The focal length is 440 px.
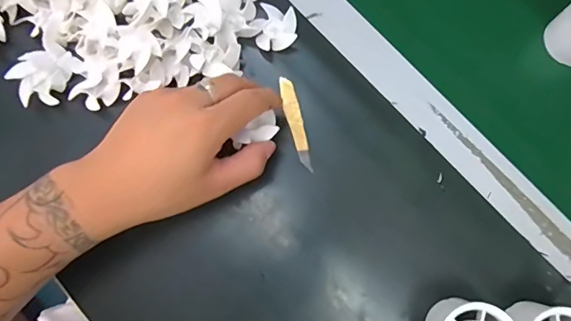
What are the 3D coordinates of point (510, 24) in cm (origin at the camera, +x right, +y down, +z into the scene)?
(22.0, -13.3, 41.2)

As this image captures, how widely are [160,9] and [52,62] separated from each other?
0.11 m

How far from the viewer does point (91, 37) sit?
367mm

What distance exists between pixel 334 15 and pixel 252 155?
0.16 meters

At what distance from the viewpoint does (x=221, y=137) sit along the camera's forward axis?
303 millimetres

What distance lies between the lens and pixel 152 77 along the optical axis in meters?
0.37

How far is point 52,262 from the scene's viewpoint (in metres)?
0.30

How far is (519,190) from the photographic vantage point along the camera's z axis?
0.36 meters

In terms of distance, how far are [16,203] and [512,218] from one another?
0.37 meters

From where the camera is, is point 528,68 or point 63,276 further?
point 528,68

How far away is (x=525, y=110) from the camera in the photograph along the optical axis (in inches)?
16.22

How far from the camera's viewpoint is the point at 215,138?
300 millimetres

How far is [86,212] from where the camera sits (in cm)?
29.1

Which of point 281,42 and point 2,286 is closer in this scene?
point 2,286

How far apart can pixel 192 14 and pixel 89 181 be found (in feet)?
0.55

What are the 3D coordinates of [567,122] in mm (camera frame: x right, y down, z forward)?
(267, -37, 399)

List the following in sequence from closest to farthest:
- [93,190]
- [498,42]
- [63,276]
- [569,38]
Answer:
[93,190], [63,276], [569,38], [498,42]

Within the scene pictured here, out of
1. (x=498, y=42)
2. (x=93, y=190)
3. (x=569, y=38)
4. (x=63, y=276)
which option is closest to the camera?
(x=93, y=190)

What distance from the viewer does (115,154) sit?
29.7 centimetres

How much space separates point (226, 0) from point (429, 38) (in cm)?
19.8

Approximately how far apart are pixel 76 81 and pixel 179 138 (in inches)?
5.86

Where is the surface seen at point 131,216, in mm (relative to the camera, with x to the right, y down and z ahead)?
(-102, 37, 301)

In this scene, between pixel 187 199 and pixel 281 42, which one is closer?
pixel 187 199
